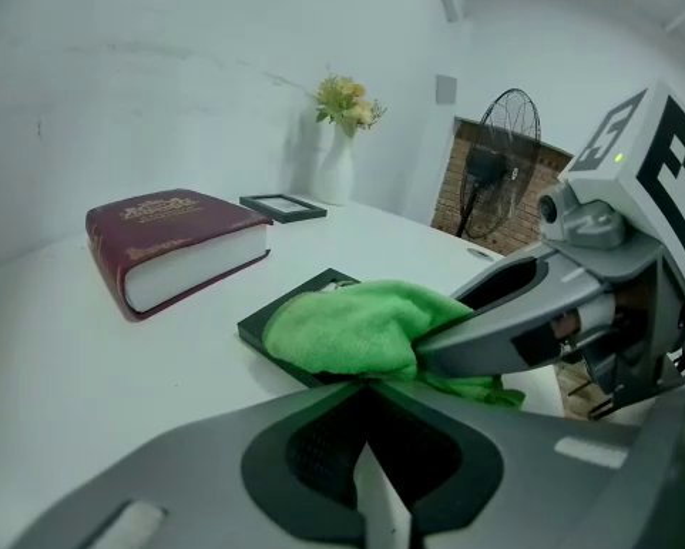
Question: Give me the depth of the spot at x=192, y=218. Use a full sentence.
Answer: From the look of it, the spot at x=192, y=218 is 200 mm from the camera.

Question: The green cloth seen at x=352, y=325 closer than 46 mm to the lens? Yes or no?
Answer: no

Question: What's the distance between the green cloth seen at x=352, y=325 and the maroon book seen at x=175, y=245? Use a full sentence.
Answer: The direct distance between the green cloth seen at x=352, y=325 and the maroon book seen at x=175, y=245 works out to 149 mm.

